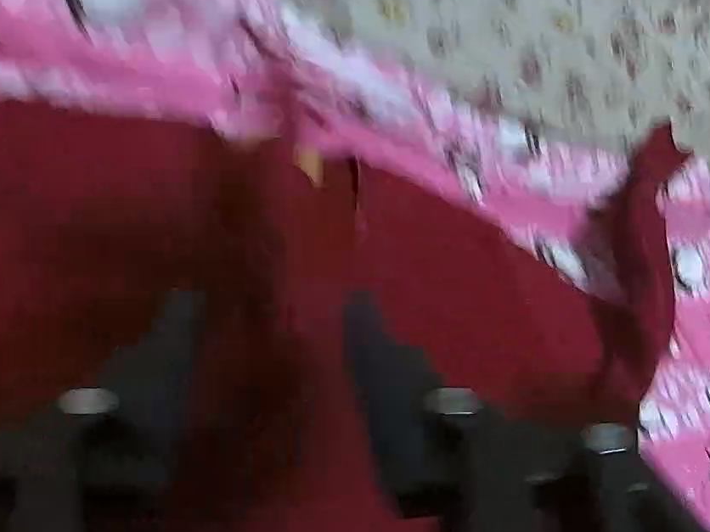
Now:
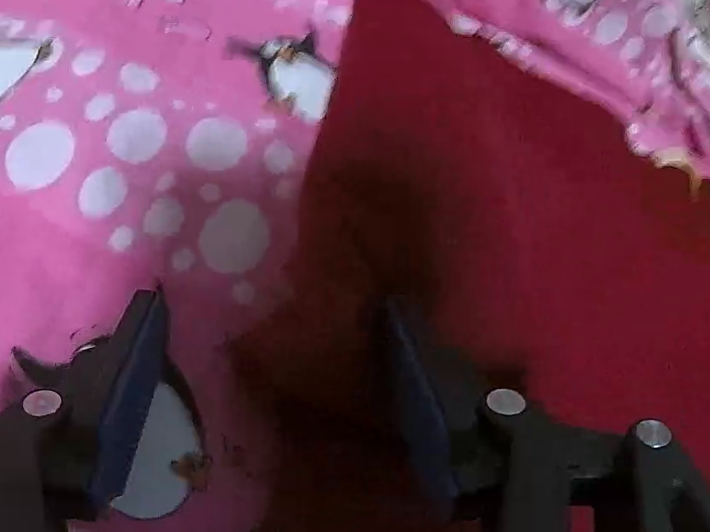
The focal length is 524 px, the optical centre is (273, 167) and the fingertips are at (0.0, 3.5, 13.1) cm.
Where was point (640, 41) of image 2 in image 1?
[204, 35]
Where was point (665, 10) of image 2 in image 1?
out of view
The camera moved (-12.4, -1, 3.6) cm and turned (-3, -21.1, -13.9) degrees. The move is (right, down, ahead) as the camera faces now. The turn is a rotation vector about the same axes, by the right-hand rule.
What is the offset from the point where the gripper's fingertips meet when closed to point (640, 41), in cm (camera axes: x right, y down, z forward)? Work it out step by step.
In image 1: (204, 35)
Lens distortion: too large to triangulate
Estimated depth ~ 24.0 cm
Right of the camera ~ 21.1 cm
Down from the camera ~ -7.3 cm
From the fingertips = (right, down, depth) - fingertips = (21.1, -7.3, 24.0) - (0.0, 3.5, 13.1) = (21.1, -10.8, 10.9) cm
Would closing now pinch that exact spot? no
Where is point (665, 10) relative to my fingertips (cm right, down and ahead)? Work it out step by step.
In image 1: out of view, so can't triangulate
Estimated depth ~ 22.2 cm
Right of the camera ~ 21.9 cm
Down from the camera ~ -8.8 cm
From the fingertips = (right, down, depth) - fingertips = (21.9, -8.8, 22.2) - (0.0, 3.5, 13.1) = (21.9, -12.3, 9.1) cm
Would closing now pinch that exact spot? no
